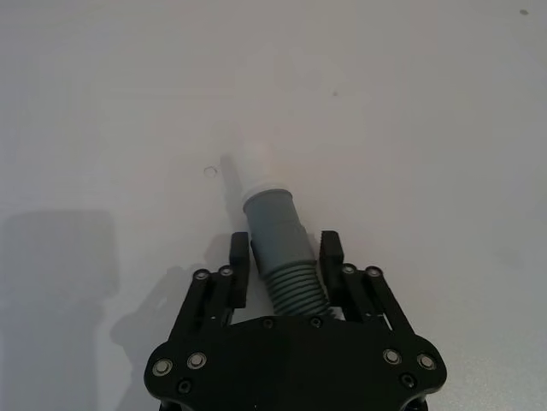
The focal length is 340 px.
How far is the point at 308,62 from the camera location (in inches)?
8.82

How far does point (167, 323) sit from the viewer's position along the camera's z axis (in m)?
0.16

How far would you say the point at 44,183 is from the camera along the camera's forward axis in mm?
189

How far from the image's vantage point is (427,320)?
16.1 centimetres

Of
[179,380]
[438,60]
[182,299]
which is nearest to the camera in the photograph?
[179,380]

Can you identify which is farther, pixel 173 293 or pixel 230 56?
pixel 230 56

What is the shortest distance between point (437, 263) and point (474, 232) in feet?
0.10

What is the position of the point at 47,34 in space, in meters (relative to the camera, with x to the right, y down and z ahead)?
(-0.156, -0.119, 0.231)

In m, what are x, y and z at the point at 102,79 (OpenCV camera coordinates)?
(-0.111, -0.083, 0.218)

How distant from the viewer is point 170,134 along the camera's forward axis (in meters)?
0.20

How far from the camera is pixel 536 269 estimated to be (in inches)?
6.78

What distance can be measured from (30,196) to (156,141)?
75 millimetres

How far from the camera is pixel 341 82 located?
217 mm

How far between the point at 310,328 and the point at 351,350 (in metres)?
0.01

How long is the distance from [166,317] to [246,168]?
0.279ft

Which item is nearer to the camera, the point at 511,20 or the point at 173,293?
the point at 173,293

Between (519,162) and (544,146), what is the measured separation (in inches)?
0.87

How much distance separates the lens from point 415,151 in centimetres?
19.8

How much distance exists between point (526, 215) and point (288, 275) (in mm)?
139

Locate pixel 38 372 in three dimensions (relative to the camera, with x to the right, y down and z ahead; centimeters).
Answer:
(-10.7, 7.5, 15.2)

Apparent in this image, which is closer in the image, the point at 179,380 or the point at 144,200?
the point at 179,380

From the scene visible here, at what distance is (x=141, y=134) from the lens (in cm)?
20.3

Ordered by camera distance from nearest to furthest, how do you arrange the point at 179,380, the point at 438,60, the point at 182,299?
the point at 179,380, the point at 182,299, the point at 438,60
